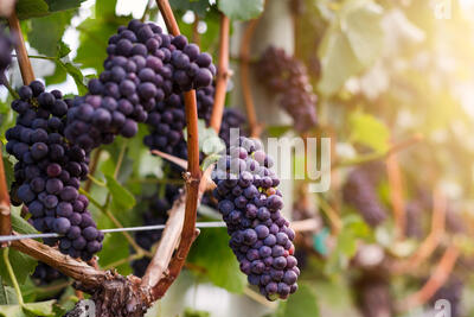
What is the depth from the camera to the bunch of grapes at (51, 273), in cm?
60.8
